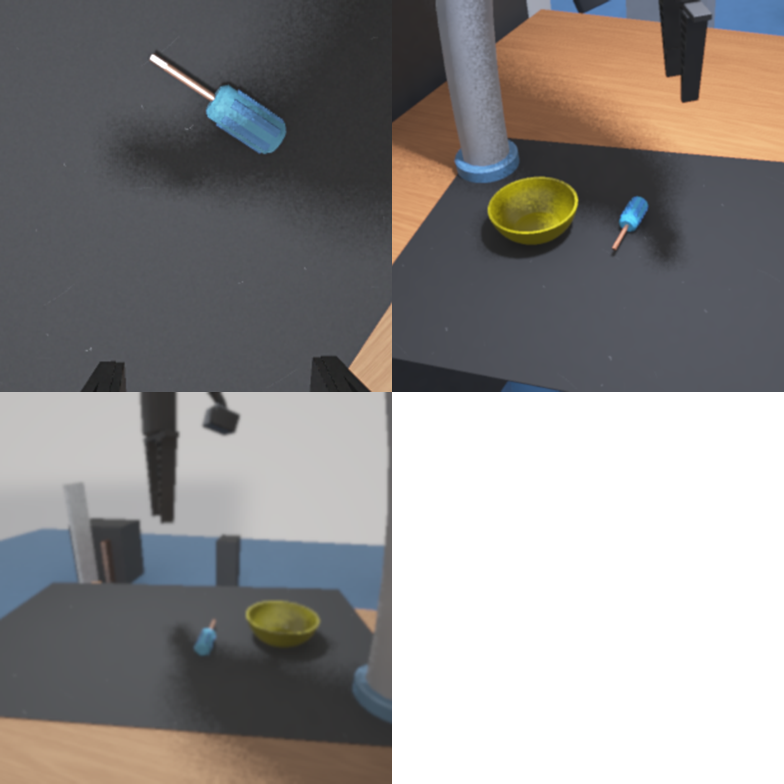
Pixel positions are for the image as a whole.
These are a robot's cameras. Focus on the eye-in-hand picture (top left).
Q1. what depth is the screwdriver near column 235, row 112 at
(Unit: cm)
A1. 28

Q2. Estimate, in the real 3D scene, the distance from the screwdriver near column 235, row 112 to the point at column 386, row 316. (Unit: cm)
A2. 19

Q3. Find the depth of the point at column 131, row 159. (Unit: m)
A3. 0.30

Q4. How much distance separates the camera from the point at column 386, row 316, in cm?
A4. 34

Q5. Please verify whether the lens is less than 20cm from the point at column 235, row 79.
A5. nope

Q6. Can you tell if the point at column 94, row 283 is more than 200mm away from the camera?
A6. yep

